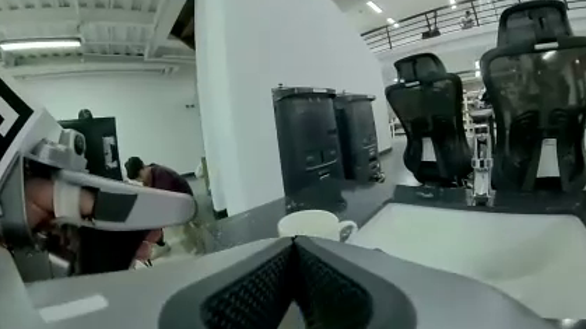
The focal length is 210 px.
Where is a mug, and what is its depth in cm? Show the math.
Pixel: (319, 224)
Edges: (279, 221), (357, 227)
Span in the image = sqrt((357 - 279)^2 + (227 - 221)^2) = 78 px
Actual span ≈ 10.9 cm
Depth = focal length * actual span / span in the image = 210 * 10.9 / 78 = 29.3 cm
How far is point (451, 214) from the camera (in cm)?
38.4
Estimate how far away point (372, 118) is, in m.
2.142
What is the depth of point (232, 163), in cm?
92.5
